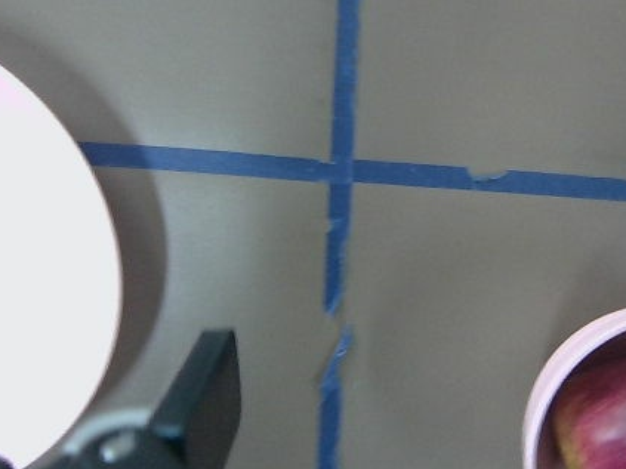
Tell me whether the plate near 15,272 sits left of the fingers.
yes
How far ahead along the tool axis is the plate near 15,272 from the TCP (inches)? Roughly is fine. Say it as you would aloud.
five inches
